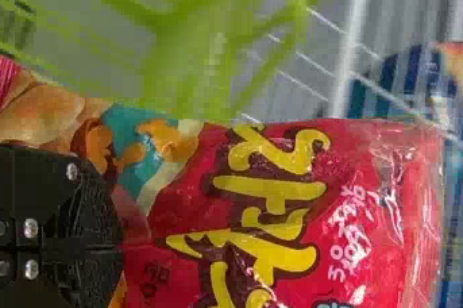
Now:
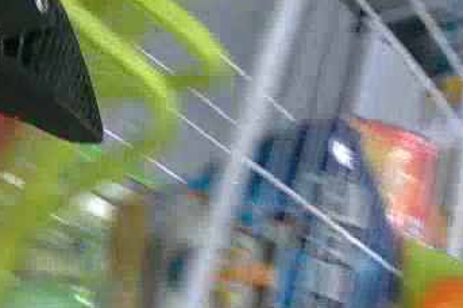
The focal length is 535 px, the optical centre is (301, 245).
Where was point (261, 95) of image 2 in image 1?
[357, 20]
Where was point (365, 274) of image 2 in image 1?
[460, 170]
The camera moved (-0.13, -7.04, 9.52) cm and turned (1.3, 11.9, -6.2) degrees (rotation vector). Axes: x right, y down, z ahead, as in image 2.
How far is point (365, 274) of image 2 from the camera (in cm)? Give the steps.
Match in image 1: (460, 170)
Lens distortion: small
With the camera's turn undone = (460, 170) rotated by (-1.3, -11.9, 6.2) degrees = (351, 196)
Shift in y = 196 − 274 = -78 px
Pixels from centre = 196 − 245 = -49 px
Depth = (focal length × move down − pixels from centre × move ahead) / shift = (535 × (-7.04) − (-49) × 9.52) / (-78) = (-3766.4 − (-466.48)) / (-78) = -3299.92 / (-78) = 42.3 cm
